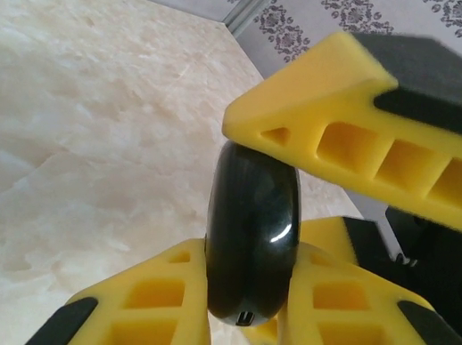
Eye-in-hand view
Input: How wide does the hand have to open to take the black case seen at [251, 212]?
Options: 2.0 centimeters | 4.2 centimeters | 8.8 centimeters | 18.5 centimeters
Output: 2.0 centimeters
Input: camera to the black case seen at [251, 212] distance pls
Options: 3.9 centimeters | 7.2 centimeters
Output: 7.2 centimeters
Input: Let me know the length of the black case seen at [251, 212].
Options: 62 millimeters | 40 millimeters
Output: 40 millimeters
